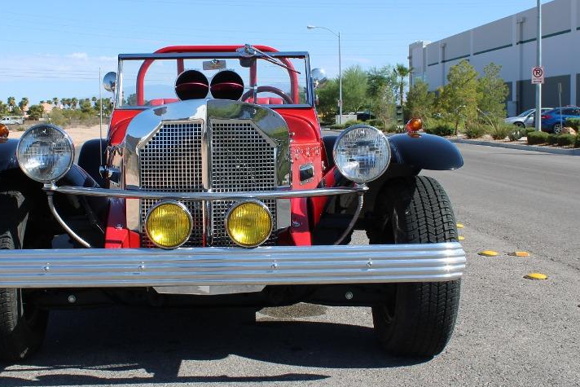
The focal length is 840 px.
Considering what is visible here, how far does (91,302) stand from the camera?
3878 millimetres

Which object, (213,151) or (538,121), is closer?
(213,151)

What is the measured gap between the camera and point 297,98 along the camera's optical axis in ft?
18.8

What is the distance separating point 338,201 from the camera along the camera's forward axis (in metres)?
4.58

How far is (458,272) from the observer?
12.0 ft

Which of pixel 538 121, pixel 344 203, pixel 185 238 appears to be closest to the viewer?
pixel 185 238

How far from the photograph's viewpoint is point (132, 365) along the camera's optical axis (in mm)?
4051

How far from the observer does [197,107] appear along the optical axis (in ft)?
13.4

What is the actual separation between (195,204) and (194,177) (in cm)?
13

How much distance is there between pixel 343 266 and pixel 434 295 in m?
0.59

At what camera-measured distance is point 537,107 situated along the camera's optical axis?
30.0m

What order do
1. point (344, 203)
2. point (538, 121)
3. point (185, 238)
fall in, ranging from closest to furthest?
point (185, 238) < point (344, 203) < point (538, 121)

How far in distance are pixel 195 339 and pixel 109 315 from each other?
0.84 metres

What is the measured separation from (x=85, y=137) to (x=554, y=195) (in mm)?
30468

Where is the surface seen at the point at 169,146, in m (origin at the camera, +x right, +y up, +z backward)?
(-0.58, 0.23, -4.01)

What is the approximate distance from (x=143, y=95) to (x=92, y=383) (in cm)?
247

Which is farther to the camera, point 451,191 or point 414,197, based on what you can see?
point 451,191

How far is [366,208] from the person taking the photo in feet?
15.2

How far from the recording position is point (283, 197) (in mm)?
3872

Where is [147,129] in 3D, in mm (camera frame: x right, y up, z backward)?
(-691, 313, -4028)

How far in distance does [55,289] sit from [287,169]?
1.26 meters

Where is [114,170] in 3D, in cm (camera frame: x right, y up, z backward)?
(-92, 12, -435)

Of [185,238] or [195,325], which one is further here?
[195,325]
